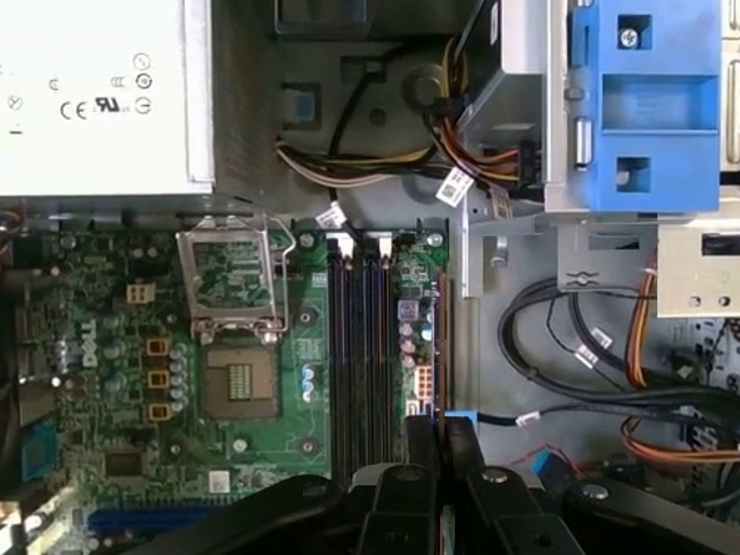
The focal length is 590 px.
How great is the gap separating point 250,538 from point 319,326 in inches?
9.36

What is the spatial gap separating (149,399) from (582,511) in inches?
11.23

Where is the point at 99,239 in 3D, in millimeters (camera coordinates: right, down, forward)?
(-149, -21, 329)

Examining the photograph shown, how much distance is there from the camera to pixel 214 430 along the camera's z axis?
1.103 ft

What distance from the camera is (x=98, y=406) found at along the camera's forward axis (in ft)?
1.100

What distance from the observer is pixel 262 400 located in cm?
33.3

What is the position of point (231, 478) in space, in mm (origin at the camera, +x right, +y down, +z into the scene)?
(-79, 116, 338)

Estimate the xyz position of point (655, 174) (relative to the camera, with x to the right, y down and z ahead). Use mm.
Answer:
(88, -32, 175)

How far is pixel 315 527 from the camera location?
10.4 centimetres

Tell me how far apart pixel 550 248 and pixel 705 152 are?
0.169 m

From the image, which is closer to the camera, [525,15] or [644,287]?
[525,15]

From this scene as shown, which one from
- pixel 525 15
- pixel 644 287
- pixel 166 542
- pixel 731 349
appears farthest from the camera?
pixel 731 349

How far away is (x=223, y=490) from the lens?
338 mm

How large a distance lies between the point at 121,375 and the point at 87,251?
0.072 meters

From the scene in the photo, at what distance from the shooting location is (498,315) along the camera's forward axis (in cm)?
34.5

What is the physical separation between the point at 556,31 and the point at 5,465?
0.972ft

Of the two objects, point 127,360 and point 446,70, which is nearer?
point 446,70

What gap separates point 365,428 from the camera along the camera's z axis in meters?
0.331

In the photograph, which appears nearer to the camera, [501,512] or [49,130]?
[501,512]

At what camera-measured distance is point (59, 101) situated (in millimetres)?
185

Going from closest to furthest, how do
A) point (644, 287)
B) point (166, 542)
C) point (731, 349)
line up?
point (166, 542) → point (644, 287) → point (731, 349)

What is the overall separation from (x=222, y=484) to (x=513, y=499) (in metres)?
0.266

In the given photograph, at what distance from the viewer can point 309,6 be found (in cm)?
18.6
